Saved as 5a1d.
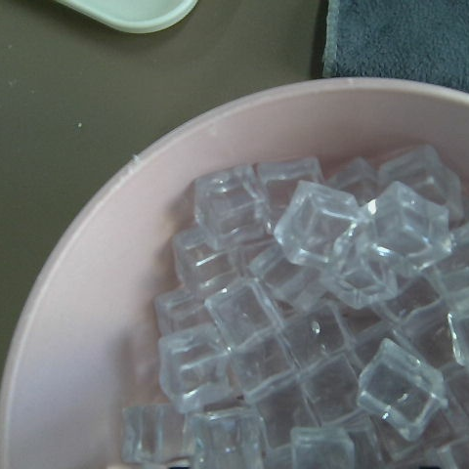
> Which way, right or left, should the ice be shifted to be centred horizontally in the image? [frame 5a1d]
left
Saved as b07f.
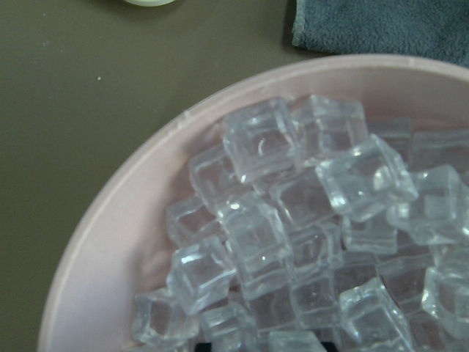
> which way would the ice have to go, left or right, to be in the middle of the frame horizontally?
left
